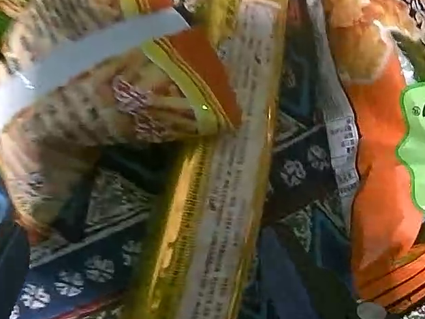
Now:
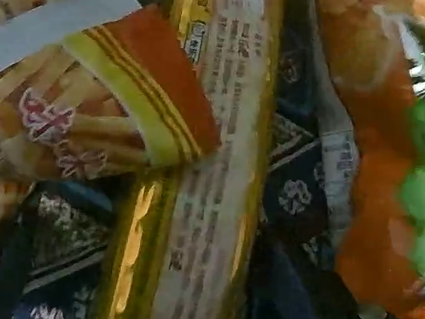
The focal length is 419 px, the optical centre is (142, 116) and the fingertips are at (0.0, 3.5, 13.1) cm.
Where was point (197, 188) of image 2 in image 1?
[226, 152]
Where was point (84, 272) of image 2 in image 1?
[131, 228]
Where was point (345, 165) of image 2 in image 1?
[348, 142]
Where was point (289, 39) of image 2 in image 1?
[289, 54]
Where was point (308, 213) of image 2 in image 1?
[304, 186]
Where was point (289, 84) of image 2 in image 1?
[289, 88]
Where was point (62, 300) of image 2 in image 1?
[114, 251]
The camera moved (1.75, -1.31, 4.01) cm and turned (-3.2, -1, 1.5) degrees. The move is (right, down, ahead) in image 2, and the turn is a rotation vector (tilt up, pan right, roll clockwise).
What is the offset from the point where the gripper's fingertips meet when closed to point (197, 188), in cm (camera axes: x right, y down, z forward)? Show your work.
Match in image 1: (226, 152)
Lens distortion: small
Corrected for the turn = (226, 152) rotated by (3.2, 1, -1.5) degrees = (234, 126)
Shift in y = 126 - 188 = -62 px
Pixels from centre = 126 - 116 = 10 px
Depth = (focal length * move down - pixels from centre * move ahead) / shift = (419 * (-1.31) - 10 * 4.01) / (-62) = (-548.89 - 40.1) / (-62) = -588.99 / (-62) = 9.5 cm
Right of the camera = (x - centre x) * depth / focal length = (197 - 142) * 9.5 / 419 = 1.2 cm
Down from the camera = (y - centre y) * depth / focal length = (188 - 116) * 9.5 / 419 = 1.6 cm
From the fingertips = (right, down, depth) - fingertips = (1.2, 1.6, 9.5) - (0.0, 3.5, 13.1) = (1.2, -1.9, -3.6) cm
Between the fingers? no
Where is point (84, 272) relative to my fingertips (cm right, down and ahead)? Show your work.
Match in image 1: (131, 228)
Lens distortion: large, but it has little effect on this depth
Corrected for the turn = (131, 228) rotated by (3.2, 1, -1.5) degrees = (141, 203)
Shift in y = 203 - 272 = -69 px
Pixels from centre = 203 - 116 = 87 px
Depth = (focal length * move down - pixels from centre * move ahead) / shift = (419 * (-1.31) - 87 * 4.01) / (-69) = (-548.89 - 348.87) / (-69) = -897.76 / (-69) = 13.0 cm
Right of the camera: about -1.9 cm
Down from the camera: about 5.1 cm
From the fingertips = (right, down, depth) - fingertips = (-1.9, 5.1, 13.0) - (0.0, 3.5, 13.1) = (-1.9, 1.6, -0.1) cm
Between the fingers? maybe
